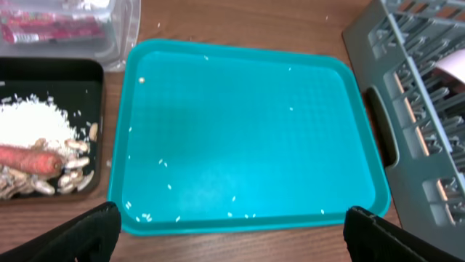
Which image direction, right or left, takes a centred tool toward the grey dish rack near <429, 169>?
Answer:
right
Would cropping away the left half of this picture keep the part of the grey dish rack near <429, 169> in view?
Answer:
yes
